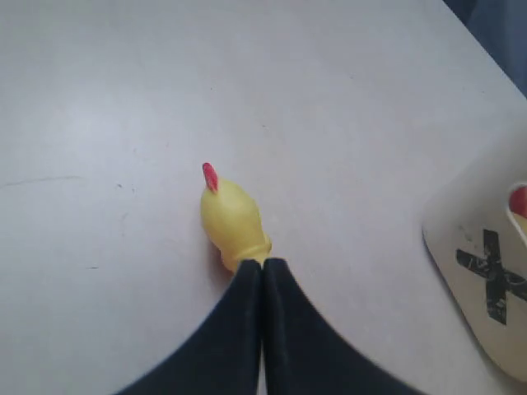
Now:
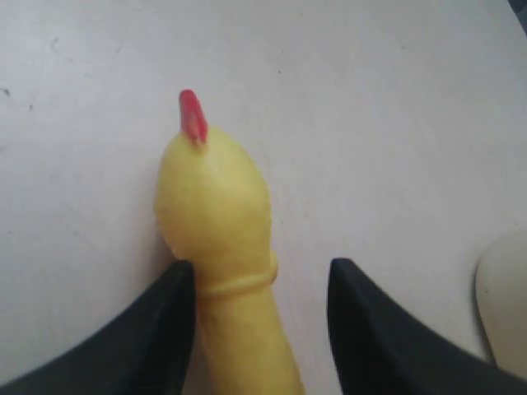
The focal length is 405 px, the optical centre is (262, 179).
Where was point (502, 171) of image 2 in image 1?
[443, 145]
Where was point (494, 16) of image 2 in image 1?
[432, 20]
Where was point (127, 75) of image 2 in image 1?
[174, 157]
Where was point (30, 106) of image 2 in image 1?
[132, 189]
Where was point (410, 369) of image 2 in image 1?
on the gripper
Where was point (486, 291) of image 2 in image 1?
[428, 231]
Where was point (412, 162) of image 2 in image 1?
[366, 158]
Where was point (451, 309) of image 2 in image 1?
[404, 247]
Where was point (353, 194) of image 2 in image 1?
[324, 190]
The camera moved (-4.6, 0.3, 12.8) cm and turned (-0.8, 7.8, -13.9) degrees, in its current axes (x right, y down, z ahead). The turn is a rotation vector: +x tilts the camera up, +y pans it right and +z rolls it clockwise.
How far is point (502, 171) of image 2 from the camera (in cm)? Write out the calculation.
In image 1: (443, 145)
Lens distortion: small
With the camera's turn undone = (443, 145) rotated by (0.8, -7.8, 13.9) degrees = (384, 177)
Shift in x = 384 - 502 = -118 px
Pixels from centre = 384 - 262 = 122 px
Depth = (focal length * move right - pixels from centre * move ahead) / shift = (405 * (-4.6) - 122 * 12.8) / (-118) = (-1863 - 1561.6) / (-118) = -3424.6 / (-118) = 29.0 cm
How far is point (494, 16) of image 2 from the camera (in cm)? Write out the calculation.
In image 1: (432, 20)
Lens distortion: small
With the camera's turn undone = (432, 20) rotated by (0.8, -7.8, 13.9) degrees = (403, 59)
Shift in x = 403 - 494 = -91 px
Pixels from centre = 403 - 262 = 141 px
Depth = (focal length * move right - pixels from centre * move ahead) / shift = (405 * (-4.6) - 141 * 12.8) / (-91) = (-1863 - 1804.8) / (-91) = -3667.8 / (-91) = 40.3 cm
